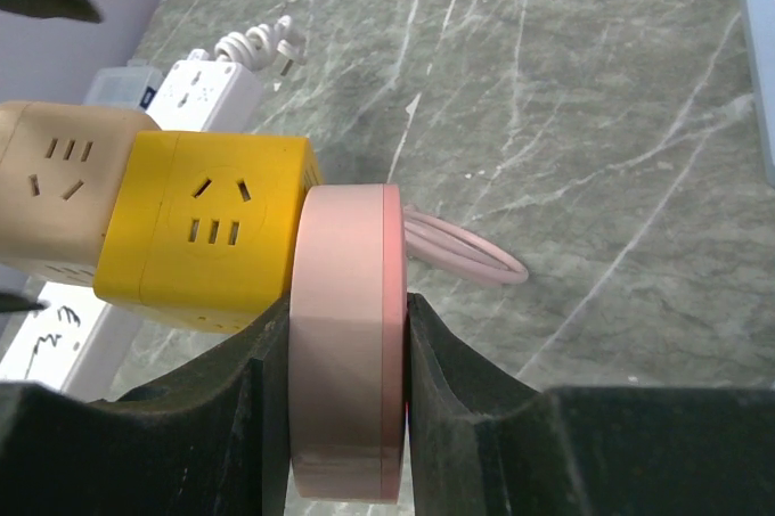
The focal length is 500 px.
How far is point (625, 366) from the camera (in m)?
0.291
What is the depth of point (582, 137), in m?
0.348
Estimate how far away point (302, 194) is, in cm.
15.5
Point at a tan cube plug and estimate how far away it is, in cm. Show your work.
Pixel: (35, 191)
Opposite edges: (10, 266), (79, 106)
Size in pixels = sqrt((79 - 10)**2 + (266 - 106)**2) = 174 px
Actual size ~ 5.9 cm
Distance from the camera = focal length * actual size / size in pixels = 500 * 5.9 / 174 = 17.0 cm
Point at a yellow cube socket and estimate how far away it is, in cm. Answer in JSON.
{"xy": [201, 237], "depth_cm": 14.9}
